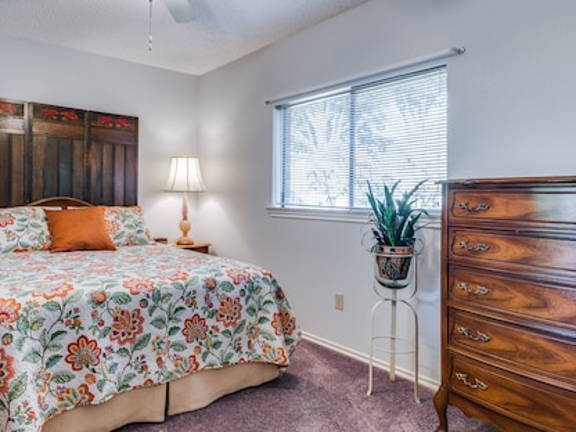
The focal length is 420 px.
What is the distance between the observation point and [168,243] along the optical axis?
170 inches

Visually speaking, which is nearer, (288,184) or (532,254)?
(532,254)

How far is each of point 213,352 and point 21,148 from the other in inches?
99.5

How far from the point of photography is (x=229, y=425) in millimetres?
2108

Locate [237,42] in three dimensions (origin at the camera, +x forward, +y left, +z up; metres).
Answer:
(3.58, 0.45, 1.51)

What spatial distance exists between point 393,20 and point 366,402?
2351mm

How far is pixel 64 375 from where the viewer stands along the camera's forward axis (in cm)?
175

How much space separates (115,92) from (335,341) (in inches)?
120

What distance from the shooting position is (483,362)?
6.26 feet

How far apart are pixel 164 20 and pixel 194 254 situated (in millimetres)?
1780

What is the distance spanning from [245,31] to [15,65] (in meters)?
1.99

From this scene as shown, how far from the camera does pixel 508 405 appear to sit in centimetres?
184

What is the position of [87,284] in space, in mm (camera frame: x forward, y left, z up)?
(1951, 979, -334)

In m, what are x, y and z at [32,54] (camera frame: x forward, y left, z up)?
(3.36, 2.24, 1.41)

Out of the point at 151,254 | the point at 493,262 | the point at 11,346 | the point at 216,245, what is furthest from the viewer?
the point at 216,245

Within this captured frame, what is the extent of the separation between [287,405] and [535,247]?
1.44 meters

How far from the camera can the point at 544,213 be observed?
5.69 ft

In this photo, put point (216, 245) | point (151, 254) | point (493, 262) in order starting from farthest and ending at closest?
point (216, 245) > point (151, 254) > point (493, 262)

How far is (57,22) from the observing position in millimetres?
2979

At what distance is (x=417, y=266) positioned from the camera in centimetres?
272

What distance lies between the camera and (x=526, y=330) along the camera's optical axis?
5.86 ft

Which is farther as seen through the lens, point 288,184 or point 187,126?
point 187,126

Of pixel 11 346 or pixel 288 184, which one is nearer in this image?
pixel 11 346
